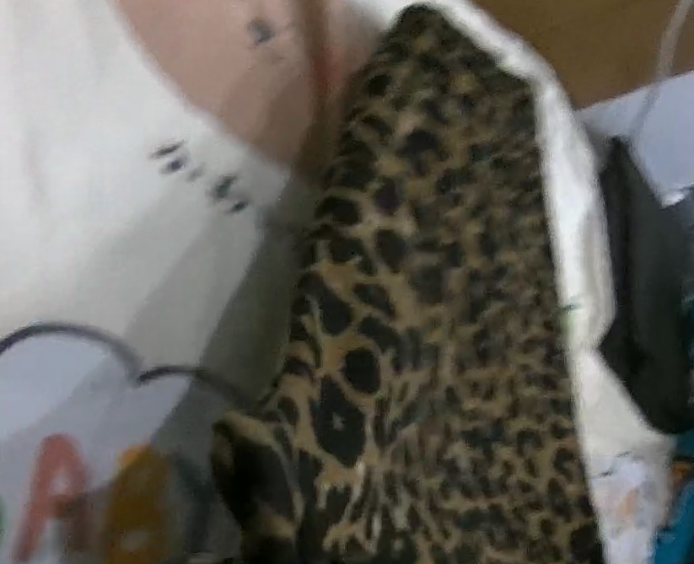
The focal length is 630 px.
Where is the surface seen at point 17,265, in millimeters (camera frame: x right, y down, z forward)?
(-118, -9, 202)

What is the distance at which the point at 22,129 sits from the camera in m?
0.22

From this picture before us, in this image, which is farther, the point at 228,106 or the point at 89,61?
the point at 228,106

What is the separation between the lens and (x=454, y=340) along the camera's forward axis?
1.131ft

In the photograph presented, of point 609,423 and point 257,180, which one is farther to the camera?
point 609,423

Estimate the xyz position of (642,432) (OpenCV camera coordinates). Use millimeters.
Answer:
(332, 152, 619)

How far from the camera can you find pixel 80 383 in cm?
20.9

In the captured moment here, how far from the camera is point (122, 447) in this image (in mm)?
213

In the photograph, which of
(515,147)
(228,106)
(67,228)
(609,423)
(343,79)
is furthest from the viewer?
(609,423)

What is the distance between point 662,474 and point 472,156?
1.703ft

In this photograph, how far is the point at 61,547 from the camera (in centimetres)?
18.3

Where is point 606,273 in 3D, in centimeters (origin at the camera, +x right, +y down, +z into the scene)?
(25.9, -1.6, 58.3)

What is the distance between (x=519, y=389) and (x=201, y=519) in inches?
9.49

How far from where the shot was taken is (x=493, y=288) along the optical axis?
39.0cm

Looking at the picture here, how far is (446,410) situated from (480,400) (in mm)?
41

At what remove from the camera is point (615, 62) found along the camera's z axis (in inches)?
24.21

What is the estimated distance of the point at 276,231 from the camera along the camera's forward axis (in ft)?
0.98

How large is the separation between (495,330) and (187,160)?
0.22m

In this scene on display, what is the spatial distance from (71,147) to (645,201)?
65.1 cm

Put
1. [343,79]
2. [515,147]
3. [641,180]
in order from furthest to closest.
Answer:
[641,180], [515,147], [343,79]

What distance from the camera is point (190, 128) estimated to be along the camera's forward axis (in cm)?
27.8

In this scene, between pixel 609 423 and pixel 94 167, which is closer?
pixel 94 167

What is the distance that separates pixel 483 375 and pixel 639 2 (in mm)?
452
